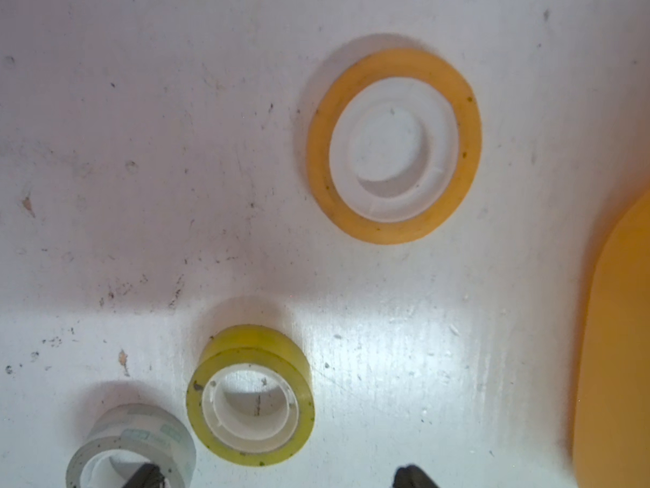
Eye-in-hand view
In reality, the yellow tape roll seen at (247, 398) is 4.4 centimetres wide.
